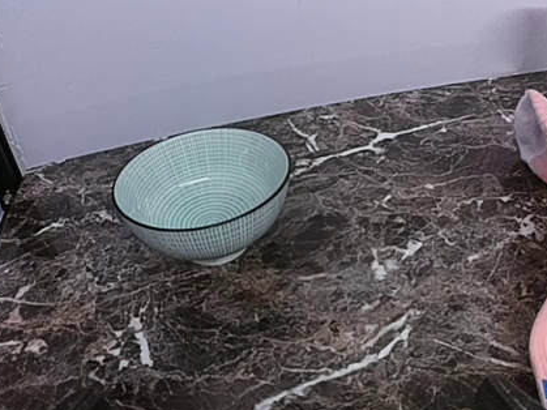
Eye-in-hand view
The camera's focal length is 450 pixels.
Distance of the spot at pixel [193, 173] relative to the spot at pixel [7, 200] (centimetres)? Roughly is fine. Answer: 28cm.
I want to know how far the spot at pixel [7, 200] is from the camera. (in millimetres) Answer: 443mm.
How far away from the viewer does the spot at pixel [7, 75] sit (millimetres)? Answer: 400mm.
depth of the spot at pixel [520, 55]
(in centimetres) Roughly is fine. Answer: 52cm.
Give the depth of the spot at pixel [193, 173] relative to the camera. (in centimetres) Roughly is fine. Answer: 31cm.
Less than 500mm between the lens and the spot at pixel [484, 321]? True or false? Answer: True.
